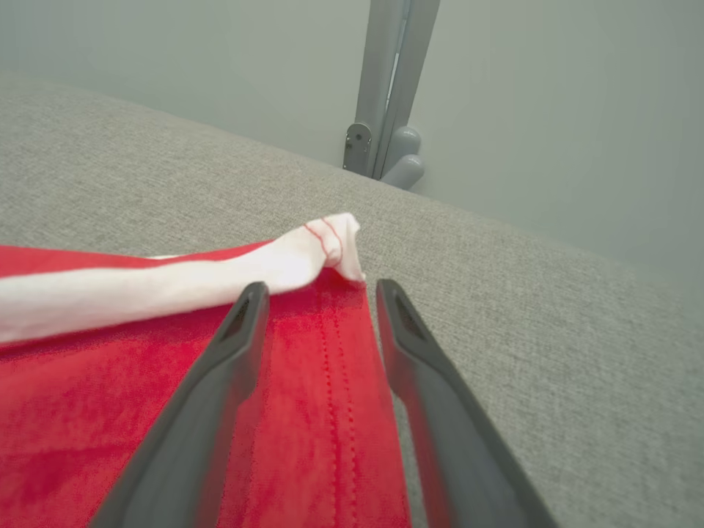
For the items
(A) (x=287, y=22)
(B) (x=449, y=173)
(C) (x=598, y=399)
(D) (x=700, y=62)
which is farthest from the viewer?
(B) (x=449, y=173)

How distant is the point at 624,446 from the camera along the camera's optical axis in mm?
132

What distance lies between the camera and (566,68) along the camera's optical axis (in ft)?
1.274

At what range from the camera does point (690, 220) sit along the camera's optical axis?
1.484 ft

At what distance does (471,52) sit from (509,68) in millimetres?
44

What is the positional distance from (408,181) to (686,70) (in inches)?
11.75

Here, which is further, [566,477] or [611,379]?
[611,379]

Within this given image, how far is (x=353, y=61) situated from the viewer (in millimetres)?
437

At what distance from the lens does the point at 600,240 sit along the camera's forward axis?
507 millimetres

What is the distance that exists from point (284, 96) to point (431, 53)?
0.196 m

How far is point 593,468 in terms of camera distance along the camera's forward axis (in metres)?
0.125

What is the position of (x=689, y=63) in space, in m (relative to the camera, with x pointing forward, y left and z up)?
(0.354, -0.313, 0.186)

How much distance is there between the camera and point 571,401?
0.453 ft

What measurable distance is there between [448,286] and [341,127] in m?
0.396

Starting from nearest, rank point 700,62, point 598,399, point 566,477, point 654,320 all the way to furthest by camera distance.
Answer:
1. point 566,477
2. point 598,399
3. point 654,320
4. point 700,62

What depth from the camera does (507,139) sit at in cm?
45.6

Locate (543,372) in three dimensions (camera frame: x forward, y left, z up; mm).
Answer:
(144, -72, -41)

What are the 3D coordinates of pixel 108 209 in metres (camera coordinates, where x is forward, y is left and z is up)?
(0.161, 0.117, 0.026)

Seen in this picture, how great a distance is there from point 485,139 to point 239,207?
38.2 centimetres

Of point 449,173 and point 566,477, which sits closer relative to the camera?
point 566,477

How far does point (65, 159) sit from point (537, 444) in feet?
0.830

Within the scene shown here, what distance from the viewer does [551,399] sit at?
0.138 m

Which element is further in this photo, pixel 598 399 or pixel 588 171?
pixel 588 171
